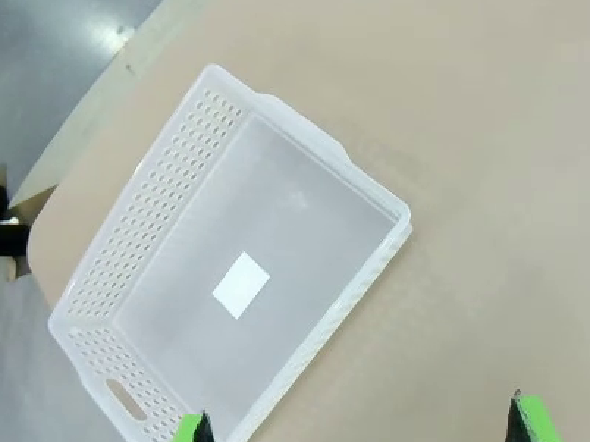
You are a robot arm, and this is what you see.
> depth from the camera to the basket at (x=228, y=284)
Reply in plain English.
I'd estimate 47.4 cm.
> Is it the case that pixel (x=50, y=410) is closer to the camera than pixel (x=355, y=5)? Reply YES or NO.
NO
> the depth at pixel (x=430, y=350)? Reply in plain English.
Maybe 39.3 cm.
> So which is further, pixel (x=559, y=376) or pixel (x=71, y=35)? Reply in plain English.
It's pixel (x=71, y=35).
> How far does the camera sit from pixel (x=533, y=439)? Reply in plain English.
Depth: 10.6 cm.
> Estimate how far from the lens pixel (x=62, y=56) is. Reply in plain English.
I'd say 188.7 cm.
